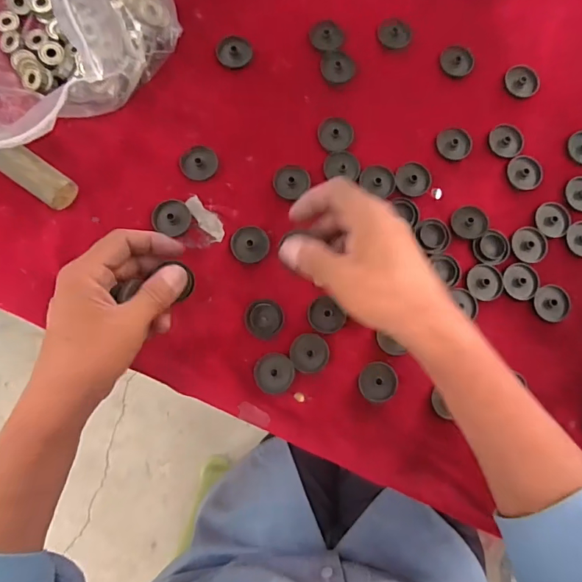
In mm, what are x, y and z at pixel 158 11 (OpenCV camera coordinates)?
(-114, -243, 393)

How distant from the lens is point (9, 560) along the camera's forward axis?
0.308 meters

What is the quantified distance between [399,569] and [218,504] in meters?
0.202

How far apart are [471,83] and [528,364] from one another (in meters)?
0.277

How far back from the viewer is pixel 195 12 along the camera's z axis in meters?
0.432

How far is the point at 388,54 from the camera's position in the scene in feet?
1.408

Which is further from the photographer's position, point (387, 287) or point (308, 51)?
point (308, 51)

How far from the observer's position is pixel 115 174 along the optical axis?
405mm

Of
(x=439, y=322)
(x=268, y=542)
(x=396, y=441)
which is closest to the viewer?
(x=439, y=322)

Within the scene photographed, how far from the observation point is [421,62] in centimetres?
42.9

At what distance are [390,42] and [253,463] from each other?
46.5 centimetres

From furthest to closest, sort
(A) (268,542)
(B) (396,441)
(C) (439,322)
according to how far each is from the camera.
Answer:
1. (A) (268,542)
2. (B) (396,441)
3. (C) (439,322)

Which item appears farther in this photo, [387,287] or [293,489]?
[293,489]

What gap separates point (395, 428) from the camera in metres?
0.370

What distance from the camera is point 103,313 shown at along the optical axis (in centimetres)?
30.9

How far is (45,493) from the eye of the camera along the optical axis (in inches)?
12.43

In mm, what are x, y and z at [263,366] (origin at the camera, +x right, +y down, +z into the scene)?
(-22, 65, 378)

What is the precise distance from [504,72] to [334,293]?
1.033ft

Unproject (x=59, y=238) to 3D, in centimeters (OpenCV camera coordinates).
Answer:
(-20.1, -4.5, 39.9)

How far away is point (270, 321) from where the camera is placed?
380 millimetres

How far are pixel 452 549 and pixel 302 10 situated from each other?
55.9 cm

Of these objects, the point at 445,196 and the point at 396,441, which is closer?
the point at 396,441

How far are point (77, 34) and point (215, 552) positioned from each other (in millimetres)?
476
